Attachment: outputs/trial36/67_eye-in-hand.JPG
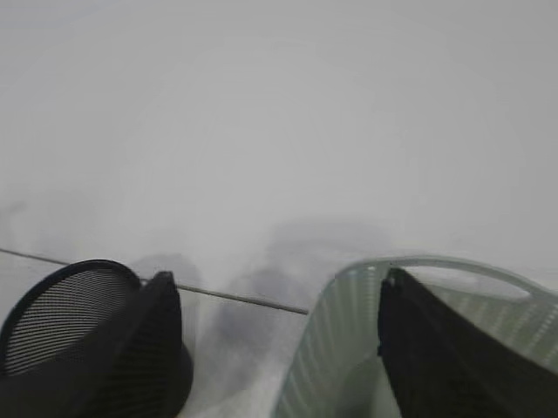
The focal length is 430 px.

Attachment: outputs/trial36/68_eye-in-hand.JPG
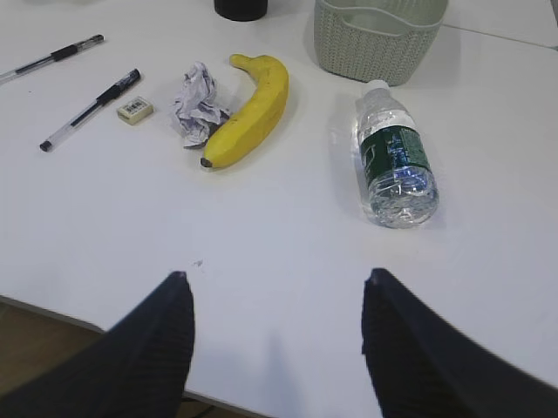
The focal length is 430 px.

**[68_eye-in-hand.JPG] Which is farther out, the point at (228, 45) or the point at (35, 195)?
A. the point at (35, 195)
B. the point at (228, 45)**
B

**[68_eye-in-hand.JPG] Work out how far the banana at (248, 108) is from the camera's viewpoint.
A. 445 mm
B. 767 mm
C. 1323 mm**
A

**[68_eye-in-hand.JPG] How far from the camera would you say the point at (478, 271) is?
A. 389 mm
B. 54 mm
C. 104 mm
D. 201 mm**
A

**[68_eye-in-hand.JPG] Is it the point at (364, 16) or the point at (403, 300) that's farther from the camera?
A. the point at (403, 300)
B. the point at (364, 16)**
B

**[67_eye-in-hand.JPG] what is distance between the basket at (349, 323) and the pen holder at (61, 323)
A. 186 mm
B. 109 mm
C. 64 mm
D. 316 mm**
A

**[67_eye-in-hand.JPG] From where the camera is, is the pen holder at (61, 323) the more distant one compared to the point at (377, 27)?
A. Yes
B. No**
B

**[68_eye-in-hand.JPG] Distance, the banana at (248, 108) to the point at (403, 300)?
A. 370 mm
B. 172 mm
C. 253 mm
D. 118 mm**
A

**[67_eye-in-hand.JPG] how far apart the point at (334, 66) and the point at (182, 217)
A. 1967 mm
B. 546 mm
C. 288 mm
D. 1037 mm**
C

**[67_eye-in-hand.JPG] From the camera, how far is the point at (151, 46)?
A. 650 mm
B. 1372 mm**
A

